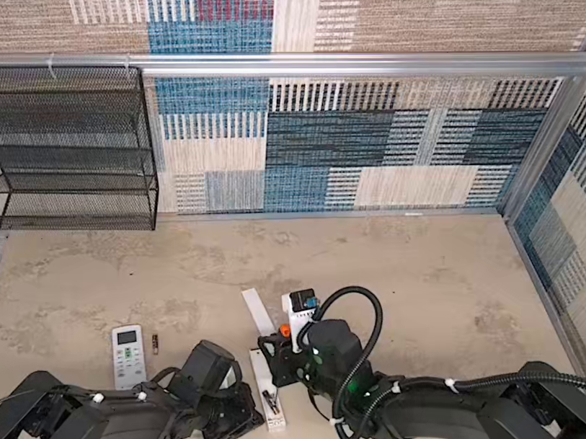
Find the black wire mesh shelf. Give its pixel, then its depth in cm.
(44, 148), 112.9 cm
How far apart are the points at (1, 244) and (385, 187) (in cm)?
87.5
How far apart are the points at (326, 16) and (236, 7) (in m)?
0.156
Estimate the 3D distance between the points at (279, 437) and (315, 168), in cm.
58.9
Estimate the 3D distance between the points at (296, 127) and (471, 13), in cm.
36.1
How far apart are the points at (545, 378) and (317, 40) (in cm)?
69.5
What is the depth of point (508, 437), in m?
0.493
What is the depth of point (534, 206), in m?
1.203
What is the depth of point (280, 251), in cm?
118.9
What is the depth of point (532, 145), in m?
1.146
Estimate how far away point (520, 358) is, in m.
1.016
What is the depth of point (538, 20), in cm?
94.8
